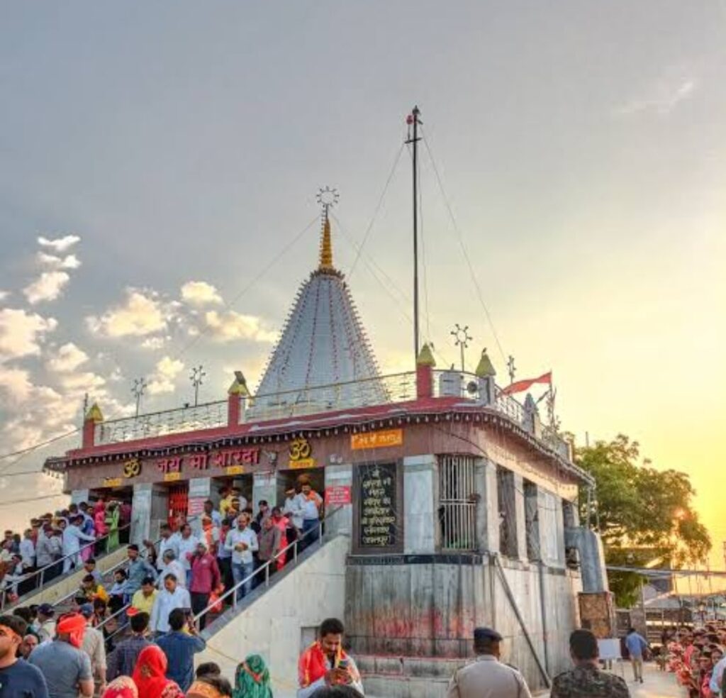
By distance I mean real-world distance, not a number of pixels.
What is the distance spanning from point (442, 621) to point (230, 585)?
15.1 ft

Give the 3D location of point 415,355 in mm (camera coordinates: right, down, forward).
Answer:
(1510, 172, 22812)

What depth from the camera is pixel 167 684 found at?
7320 millimetres

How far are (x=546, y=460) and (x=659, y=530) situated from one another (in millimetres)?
17549

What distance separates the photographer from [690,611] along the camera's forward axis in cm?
4641

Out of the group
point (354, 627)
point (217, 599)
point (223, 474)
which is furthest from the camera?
point (223, 474)

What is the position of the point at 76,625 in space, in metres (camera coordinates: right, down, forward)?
(-2.76, 2.67, 7.70)

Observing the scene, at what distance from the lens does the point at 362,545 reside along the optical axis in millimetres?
18797

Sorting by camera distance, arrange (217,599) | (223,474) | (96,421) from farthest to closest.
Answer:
(96,421) → (223,474) → (217,599)

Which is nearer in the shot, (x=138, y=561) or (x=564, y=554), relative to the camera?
(x=138, y=561)

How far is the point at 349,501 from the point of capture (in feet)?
63.1

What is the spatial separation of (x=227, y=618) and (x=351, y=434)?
20.2 feet

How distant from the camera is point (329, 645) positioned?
747 centimetres

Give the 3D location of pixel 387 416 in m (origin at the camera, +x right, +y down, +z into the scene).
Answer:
(0.58, 1.61, 18.95)

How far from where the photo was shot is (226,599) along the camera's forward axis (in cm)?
1661

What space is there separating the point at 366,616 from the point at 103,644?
9.10m

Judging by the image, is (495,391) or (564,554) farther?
(564,554)

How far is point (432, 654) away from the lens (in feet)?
56.0

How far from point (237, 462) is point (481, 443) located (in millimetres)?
6635

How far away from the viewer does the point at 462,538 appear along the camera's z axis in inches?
730

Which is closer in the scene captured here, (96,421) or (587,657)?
(587,657)

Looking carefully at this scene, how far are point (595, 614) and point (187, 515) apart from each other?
1305cm

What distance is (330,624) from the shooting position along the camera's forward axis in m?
7.45
